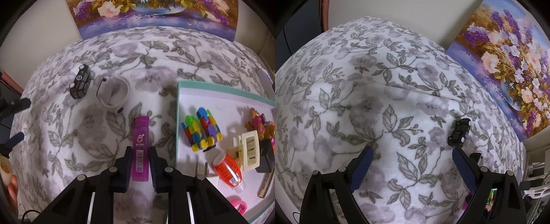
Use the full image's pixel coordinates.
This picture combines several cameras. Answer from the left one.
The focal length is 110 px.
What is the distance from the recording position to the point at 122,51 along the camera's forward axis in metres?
0.193

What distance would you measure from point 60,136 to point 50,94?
5.60 inches

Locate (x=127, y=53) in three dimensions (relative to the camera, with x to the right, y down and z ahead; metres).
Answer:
(-0.025, -0.144, 0.192)

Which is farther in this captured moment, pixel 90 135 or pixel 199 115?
pixel 90 135

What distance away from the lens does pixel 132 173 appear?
11.9cm

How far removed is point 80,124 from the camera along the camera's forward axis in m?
0.157

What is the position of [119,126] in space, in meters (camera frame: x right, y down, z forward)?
(-0.027, 0.008, 0.144)

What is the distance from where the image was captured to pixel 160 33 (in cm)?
21.3

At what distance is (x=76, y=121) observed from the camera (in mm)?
161

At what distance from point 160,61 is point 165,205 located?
22.7cm

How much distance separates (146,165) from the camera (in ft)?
0.367

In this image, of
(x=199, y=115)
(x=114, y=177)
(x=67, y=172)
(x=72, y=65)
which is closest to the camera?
(x=114, y=177)

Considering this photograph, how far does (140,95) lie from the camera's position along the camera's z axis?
154 millimetres

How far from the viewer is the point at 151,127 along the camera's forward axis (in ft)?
0.448

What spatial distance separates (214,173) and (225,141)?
4.6cm

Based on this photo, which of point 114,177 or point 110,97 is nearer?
point 114,177

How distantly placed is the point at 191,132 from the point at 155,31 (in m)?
0.298
